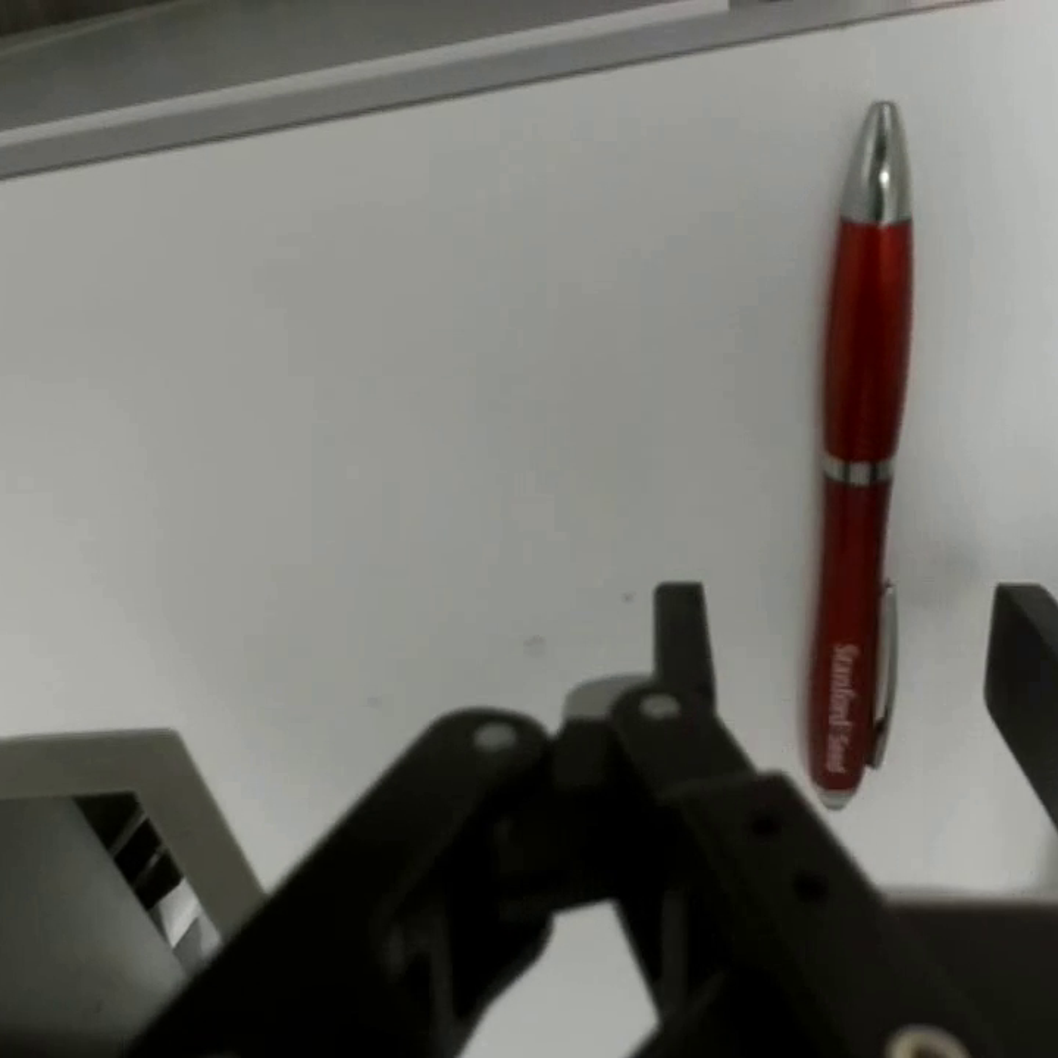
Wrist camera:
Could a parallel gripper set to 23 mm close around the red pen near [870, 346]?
Yep
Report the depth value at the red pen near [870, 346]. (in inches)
6.5 in
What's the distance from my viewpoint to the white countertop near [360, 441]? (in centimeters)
19.0 cm
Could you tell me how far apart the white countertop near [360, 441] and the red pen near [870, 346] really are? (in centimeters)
8.9 cm
